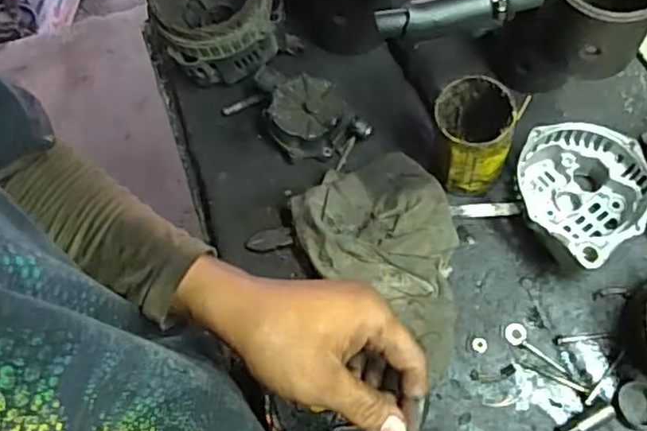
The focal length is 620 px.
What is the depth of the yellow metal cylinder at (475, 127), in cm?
62.1
